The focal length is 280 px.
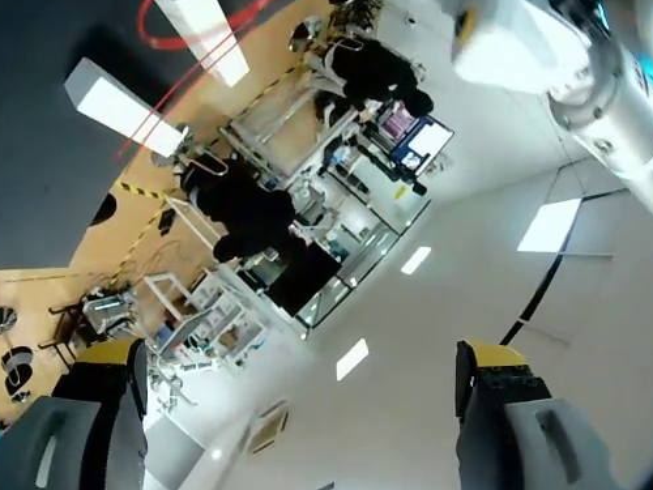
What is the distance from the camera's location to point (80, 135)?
1.146 feet

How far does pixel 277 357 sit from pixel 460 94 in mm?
5070

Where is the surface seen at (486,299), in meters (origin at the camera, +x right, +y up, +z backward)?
(1.460, -0.516, -2.173)

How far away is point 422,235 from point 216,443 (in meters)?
6.237

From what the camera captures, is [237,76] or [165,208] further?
[165,208]

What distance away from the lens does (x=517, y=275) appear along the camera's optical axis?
196.3 cm

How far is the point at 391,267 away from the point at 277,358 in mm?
3012

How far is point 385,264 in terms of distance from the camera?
630.5 centimetres

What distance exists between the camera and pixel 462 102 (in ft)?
8.789

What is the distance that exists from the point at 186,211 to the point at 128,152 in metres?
2.041

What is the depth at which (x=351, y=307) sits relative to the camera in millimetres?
5866

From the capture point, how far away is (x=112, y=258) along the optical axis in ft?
6.189

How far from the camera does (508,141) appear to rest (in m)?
2.615

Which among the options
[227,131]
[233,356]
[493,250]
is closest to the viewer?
[227,131]

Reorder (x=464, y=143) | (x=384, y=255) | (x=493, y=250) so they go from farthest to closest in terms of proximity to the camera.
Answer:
(x=384, y=255), (x=464, y=143), (x=493, y=250)

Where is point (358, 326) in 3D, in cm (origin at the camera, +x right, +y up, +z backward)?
(56.9, -140.9, -464.1)

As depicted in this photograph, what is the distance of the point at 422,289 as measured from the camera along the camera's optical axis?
367.2 cm

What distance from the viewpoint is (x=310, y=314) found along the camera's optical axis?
631.1 centimetres

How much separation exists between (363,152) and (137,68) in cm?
326.7

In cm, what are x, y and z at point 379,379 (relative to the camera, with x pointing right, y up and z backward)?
(58.8, -144.5, -267.8)

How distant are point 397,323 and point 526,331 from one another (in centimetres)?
213.8

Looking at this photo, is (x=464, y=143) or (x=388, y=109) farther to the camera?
(x=464, y=143)

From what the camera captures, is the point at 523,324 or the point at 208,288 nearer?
the point at 523,324
